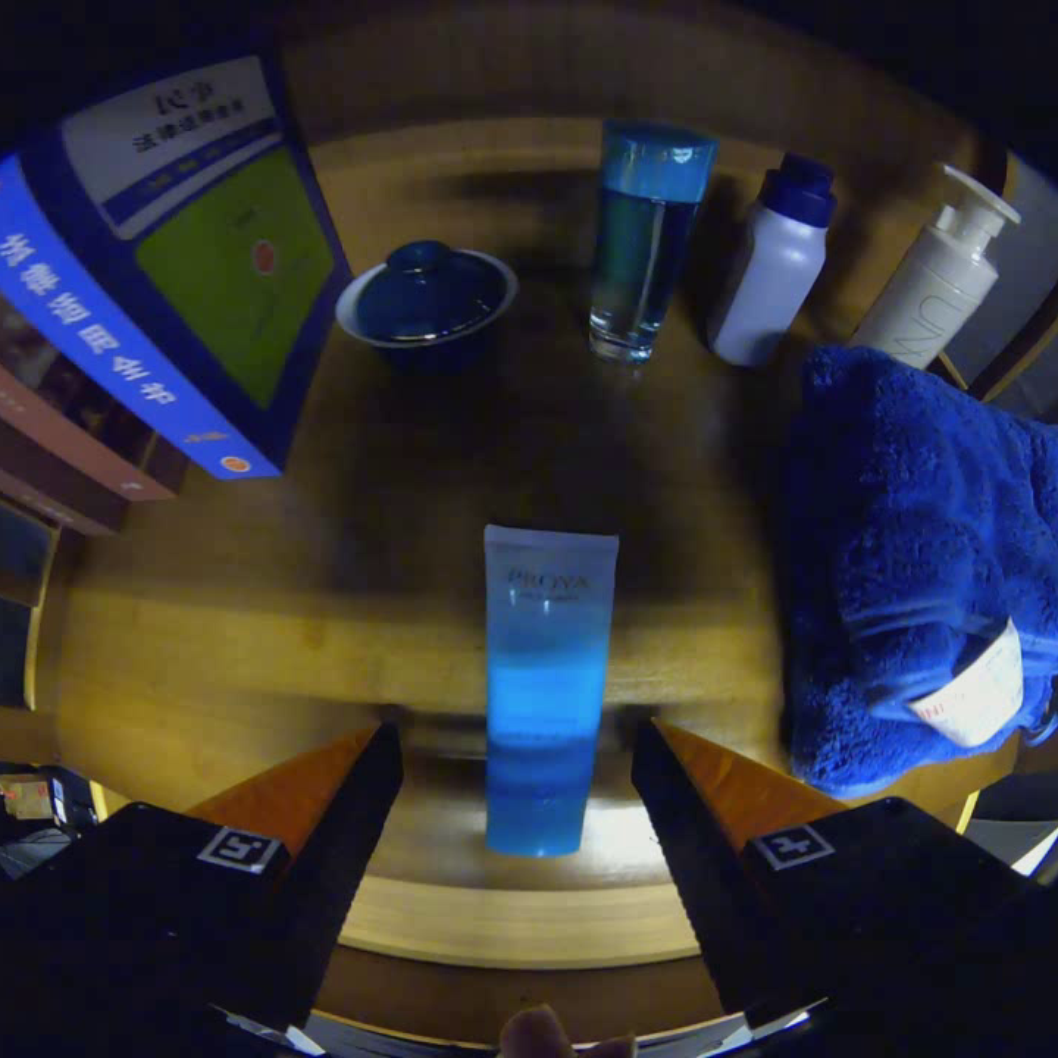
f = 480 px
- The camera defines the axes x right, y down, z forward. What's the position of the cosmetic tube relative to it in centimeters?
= 0.8, 4.8, 14.3
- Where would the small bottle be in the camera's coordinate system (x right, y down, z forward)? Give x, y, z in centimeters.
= 10.0, -12.4, 13.9
